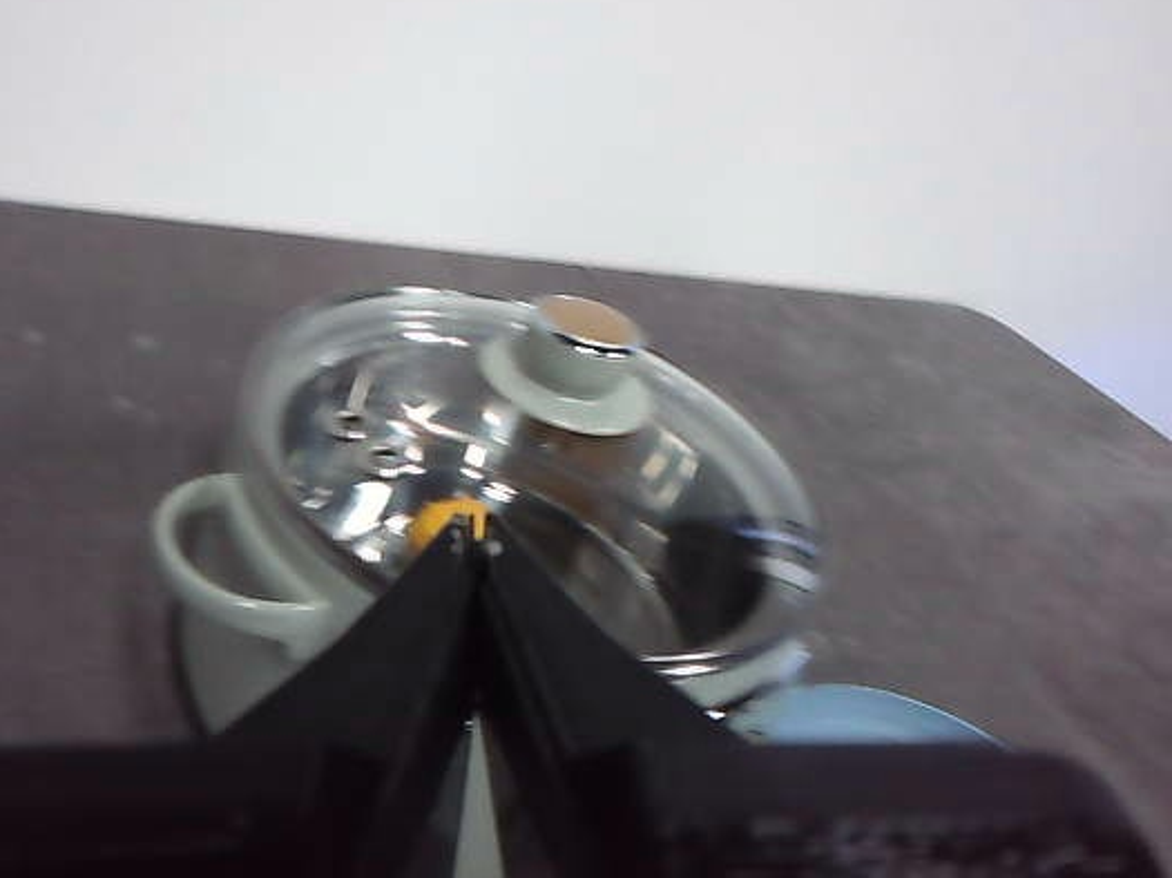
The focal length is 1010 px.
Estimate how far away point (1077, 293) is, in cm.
125.3
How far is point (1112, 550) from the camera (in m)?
0.758
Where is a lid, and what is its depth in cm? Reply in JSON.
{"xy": [400, 407], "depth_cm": 45.2}
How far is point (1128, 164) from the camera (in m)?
1.153
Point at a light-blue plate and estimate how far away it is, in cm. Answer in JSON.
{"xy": [807, 711], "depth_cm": 50.1}
